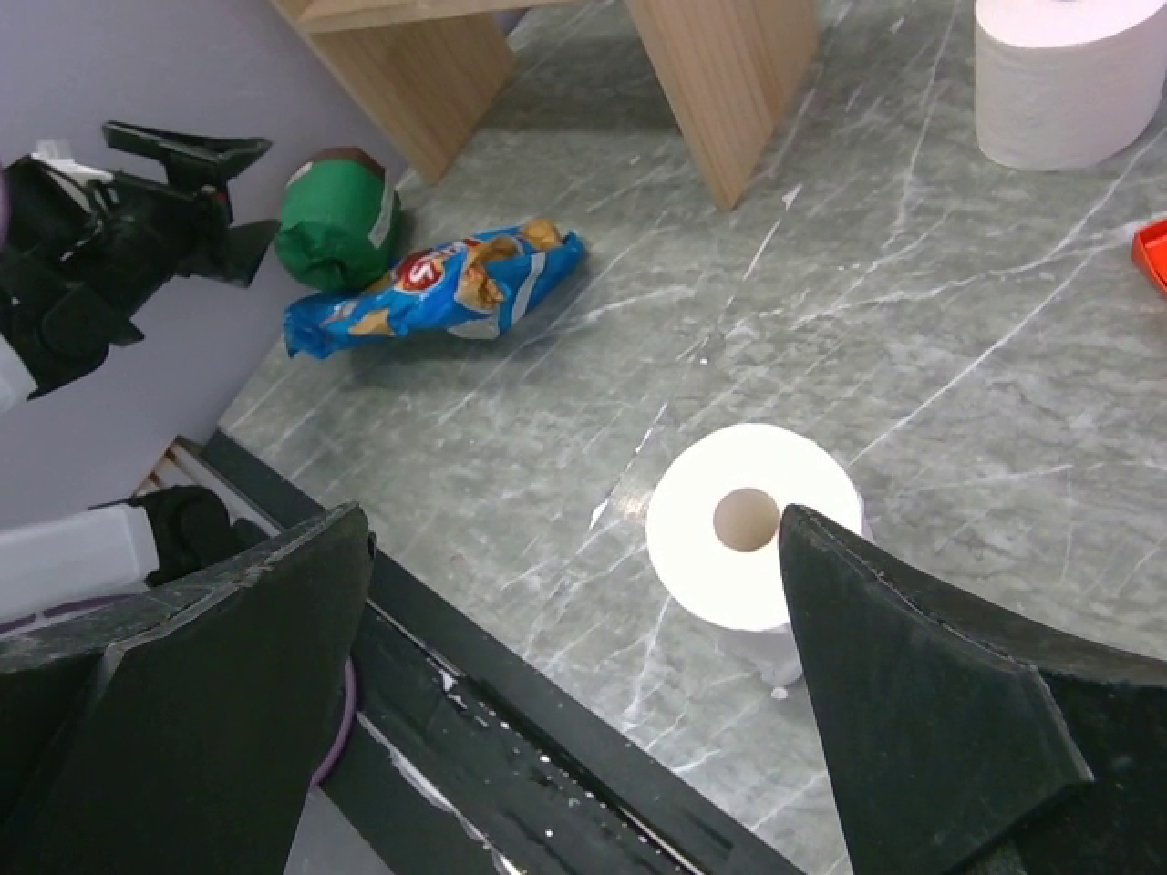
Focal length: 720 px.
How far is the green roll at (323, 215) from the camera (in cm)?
71.4
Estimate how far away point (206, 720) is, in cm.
8.9
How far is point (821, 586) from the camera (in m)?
0.122
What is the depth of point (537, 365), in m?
0.621
